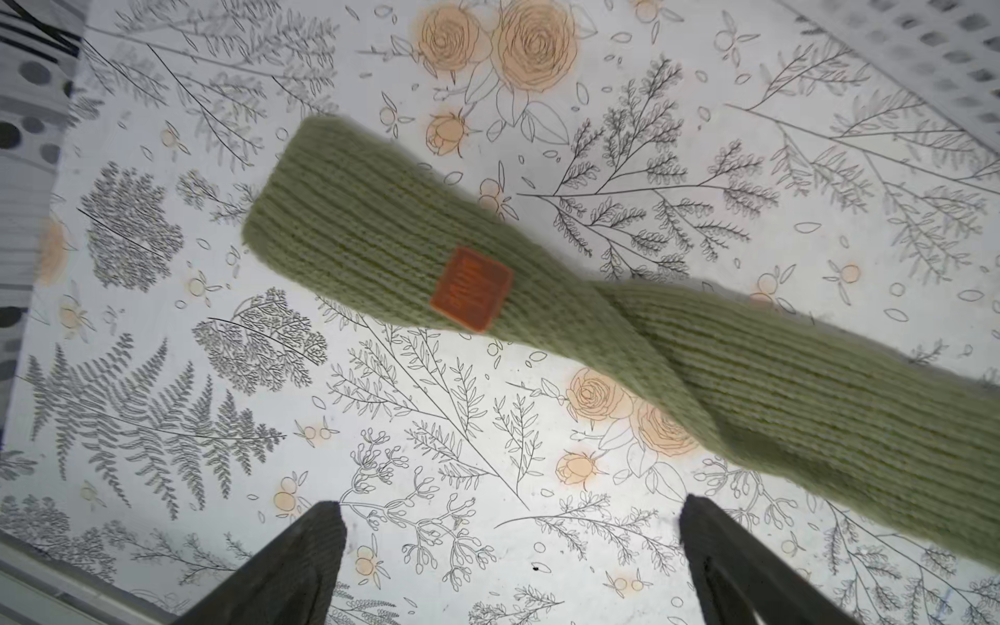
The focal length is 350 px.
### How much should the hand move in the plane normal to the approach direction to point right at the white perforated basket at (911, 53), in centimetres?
It's 17.6 cm right and 11.4 cm up in the gripper's frame.

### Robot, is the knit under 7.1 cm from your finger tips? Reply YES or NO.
NO

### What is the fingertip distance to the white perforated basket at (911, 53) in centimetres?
Distance is 24.2 cm.

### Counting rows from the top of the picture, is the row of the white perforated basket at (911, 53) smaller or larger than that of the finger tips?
The row number is smaller for the white perforated basket at (911, 53).

